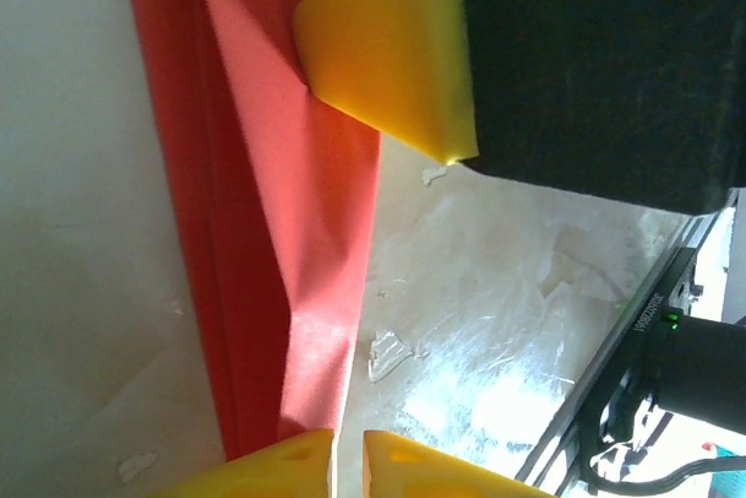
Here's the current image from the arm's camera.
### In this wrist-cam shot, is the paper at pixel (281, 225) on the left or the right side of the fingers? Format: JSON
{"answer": "left"}

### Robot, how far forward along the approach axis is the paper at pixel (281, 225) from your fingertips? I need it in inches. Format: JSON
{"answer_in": 0.5}

